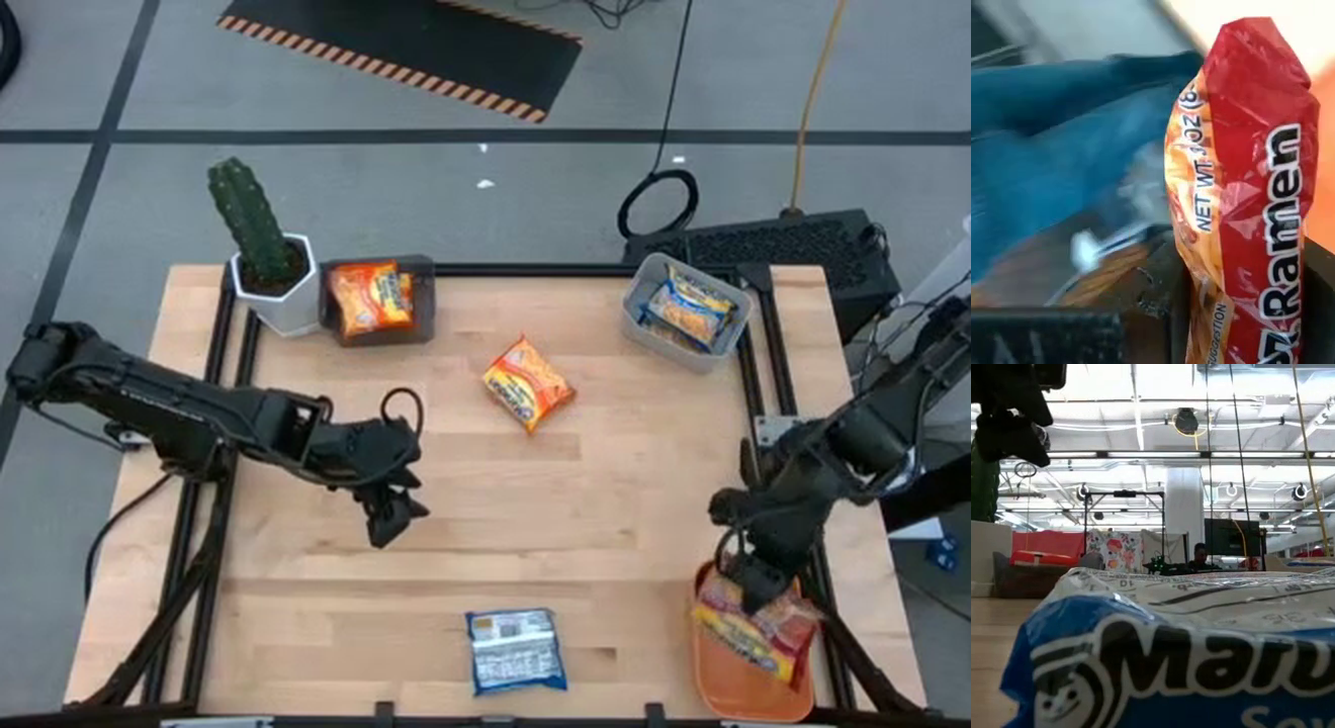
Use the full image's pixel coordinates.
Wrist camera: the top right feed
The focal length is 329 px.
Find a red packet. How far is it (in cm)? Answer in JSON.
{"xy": [1246, 193], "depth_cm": 6.3}
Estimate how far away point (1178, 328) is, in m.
0.072
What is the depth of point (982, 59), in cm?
227.1
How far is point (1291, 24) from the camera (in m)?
0.270
